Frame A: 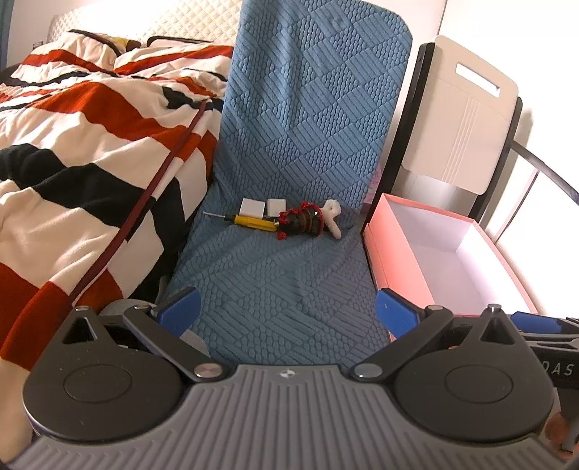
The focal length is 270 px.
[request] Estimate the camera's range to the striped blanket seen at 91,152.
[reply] 340 mm
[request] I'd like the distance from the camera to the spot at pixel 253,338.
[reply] 374 mm
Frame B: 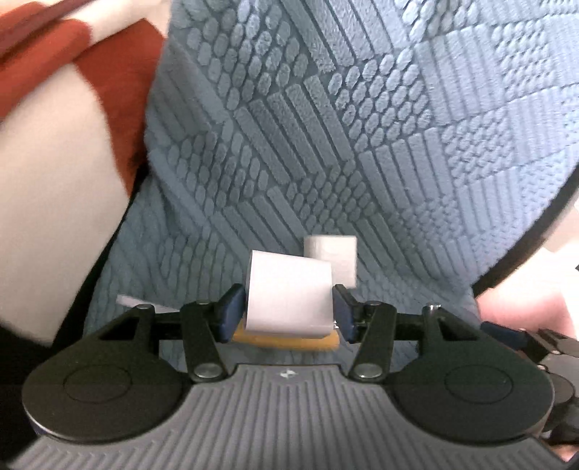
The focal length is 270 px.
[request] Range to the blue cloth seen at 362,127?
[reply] 160 mm
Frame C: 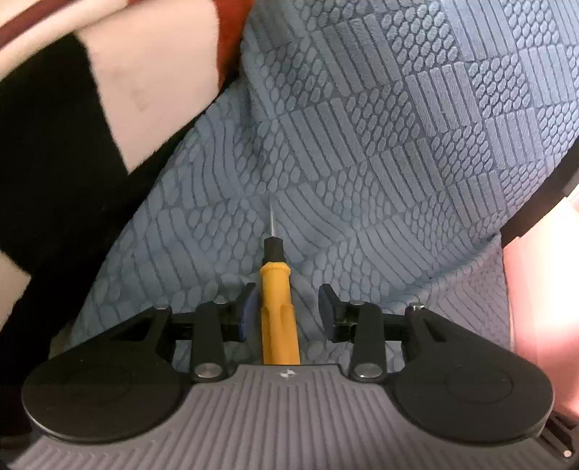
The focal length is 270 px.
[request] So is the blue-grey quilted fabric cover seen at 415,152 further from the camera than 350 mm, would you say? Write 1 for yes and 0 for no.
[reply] 0
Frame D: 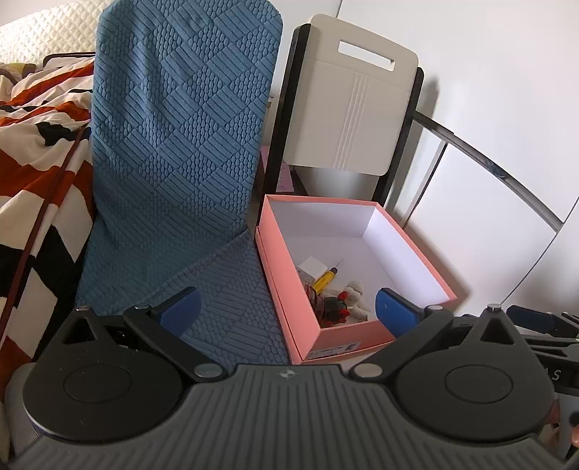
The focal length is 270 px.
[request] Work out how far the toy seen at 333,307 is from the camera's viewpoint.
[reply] 448 mm
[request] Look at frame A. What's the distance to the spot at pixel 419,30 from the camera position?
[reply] 1146 mm
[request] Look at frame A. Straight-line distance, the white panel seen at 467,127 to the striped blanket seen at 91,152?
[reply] 787 mm
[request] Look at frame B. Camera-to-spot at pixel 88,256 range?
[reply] 136 mm
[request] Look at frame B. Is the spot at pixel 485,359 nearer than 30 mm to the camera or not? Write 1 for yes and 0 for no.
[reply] 0
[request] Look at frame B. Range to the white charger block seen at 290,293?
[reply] 143 mm
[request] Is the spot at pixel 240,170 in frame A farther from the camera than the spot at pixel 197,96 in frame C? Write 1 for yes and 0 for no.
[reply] 1
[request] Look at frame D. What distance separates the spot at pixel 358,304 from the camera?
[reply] 496 mm
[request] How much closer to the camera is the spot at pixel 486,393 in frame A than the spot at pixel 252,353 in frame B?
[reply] 131 mm
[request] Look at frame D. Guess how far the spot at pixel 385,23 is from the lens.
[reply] 817 mm
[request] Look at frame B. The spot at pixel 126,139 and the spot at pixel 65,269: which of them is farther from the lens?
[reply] the spot at pixel 126,139
